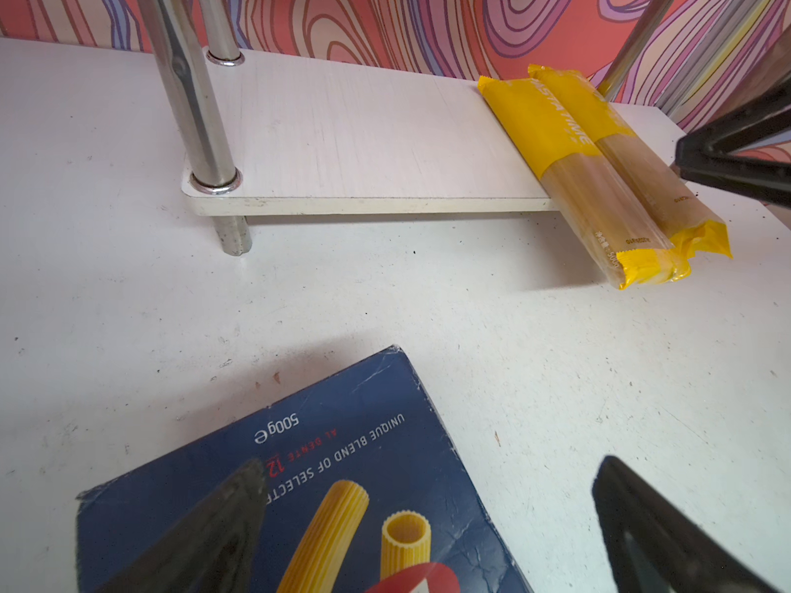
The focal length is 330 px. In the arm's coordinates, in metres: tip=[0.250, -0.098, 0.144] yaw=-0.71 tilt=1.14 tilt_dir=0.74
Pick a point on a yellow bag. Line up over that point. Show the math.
Yellow bag: at (697, 231)
Where the gripper would land: (388, 511)
Error right in the image ≈ 0.255 m
Error up in the image ≈ 0.198 m
Image right, in the arm's axes = (cos(yaw), sin(yaw)) = (cos(-0.71), sin(-0.71)) = (0.758, -0.652)
Image up, in the arm's axes = (-sin(yaw), cos(yaw)) = (0.652, 0.758)
Move = error right × image right + error up × image up = 0.255 × (0.758, -0.652) + 0.198 × (0.652, 0.758) = (0.322, -0.016) m
Target = tip + move = (0.250, -0.098) + (0.322, -0.016) = (0.572, -0.114) m
Distance to move = √(0.322² + (-0.016)²) = 0.322 m
Lined up before the move (within 0.02 m)? 0.322 ≥ 0.02, so no
